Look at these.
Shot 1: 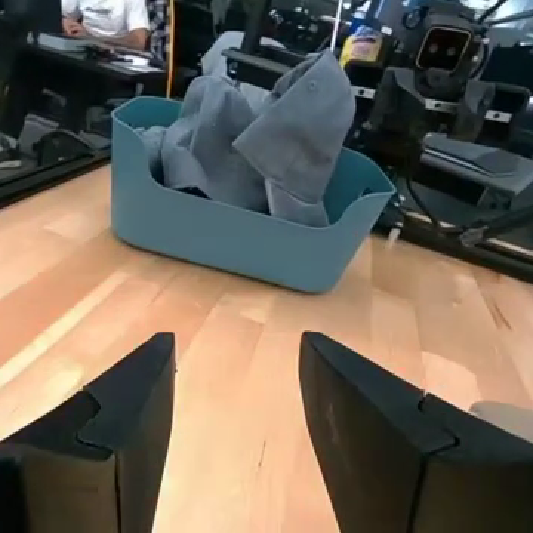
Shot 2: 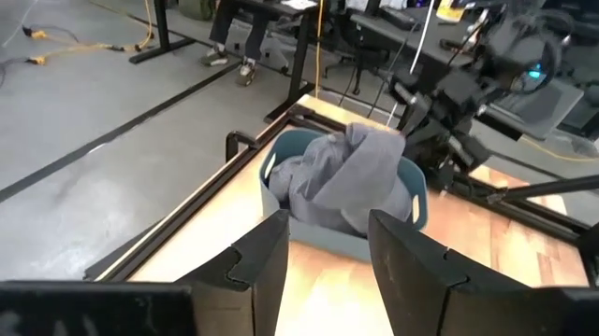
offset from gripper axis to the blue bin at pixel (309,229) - left 0.000m, down 0.200m
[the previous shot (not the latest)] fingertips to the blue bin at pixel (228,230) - 0.341m
